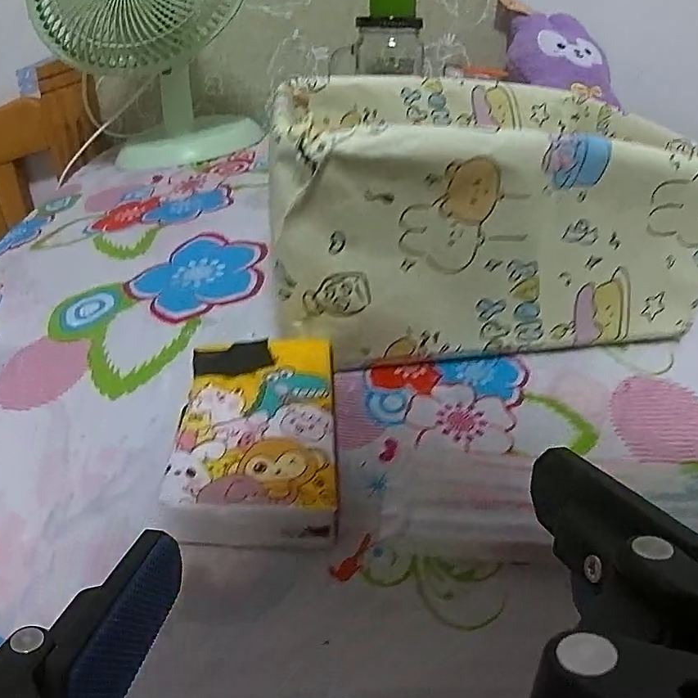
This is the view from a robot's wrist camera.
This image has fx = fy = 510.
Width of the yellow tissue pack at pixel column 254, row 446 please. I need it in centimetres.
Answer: Roughly 4.9 cm.
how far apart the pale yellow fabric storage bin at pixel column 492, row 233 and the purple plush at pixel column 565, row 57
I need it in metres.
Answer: Roughly 0.504 m.
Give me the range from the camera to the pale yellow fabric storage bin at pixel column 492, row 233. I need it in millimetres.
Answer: Roughly 166 mm.
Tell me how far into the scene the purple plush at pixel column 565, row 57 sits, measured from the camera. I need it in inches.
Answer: Roughly 18.7 in.
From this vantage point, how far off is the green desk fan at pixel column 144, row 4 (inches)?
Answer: Roughly 11.9 in.
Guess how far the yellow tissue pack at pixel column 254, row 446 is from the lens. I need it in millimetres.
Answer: Roughly 144 mm.
